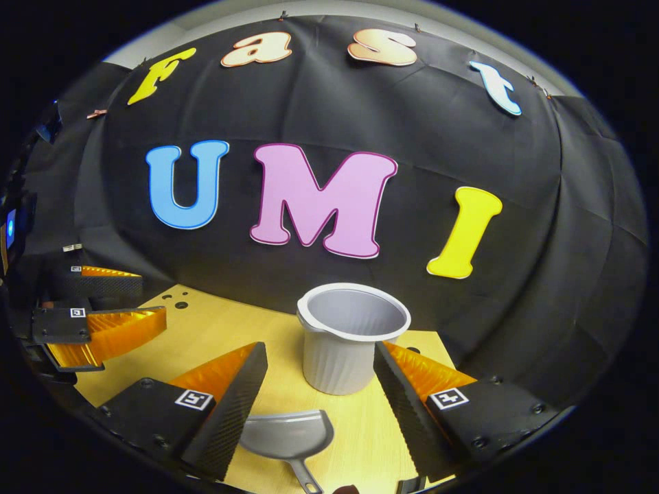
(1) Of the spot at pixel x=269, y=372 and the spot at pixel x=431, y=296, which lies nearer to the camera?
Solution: the spot at pixel x=269, y=372
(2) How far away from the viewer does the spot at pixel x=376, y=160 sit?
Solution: 19.5 inches
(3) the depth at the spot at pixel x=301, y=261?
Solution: 25.1 inches
